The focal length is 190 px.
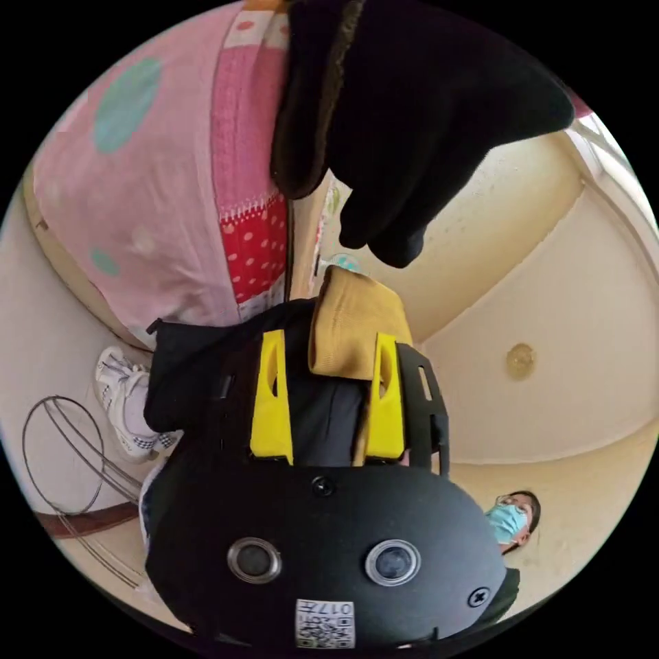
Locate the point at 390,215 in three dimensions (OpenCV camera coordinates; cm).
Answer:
(6.1, -12.7, 17.6)

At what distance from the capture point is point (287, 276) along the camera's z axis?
361 mm

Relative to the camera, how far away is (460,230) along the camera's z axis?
6.345ft

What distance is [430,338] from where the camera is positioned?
407.8 cm

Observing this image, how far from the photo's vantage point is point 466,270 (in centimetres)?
243.5

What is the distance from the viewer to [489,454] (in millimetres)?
2132

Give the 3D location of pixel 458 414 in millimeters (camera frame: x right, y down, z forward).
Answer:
(2423, 1513, 3094)

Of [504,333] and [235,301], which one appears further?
[504,333]

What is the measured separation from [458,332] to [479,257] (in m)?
1.721

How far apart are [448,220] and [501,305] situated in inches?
71.26

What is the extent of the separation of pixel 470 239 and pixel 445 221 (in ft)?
1.624

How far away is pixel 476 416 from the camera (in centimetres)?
265.8

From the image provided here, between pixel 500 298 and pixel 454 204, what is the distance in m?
1.902

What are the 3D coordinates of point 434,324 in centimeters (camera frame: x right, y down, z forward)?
(209.2, -25.0, 363.9)

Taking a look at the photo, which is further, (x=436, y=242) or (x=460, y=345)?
(x=460, y=345)

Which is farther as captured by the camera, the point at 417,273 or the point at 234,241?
the point at 417,273

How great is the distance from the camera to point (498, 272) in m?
2.358

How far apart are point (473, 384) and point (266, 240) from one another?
12.730 feet

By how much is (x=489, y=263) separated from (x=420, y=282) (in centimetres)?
117.7

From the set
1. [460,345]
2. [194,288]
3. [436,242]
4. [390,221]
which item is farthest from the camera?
[460,345]

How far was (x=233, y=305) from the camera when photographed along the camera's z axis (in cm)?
30.9

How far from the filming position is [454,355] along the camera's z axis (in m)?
3.504

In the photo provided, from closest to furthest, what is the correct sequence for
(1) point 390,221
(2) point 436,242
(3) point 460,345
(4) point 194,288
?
(1) point 390,221, (4) point 194,288, (2) point 436,242, (3) point 460,345
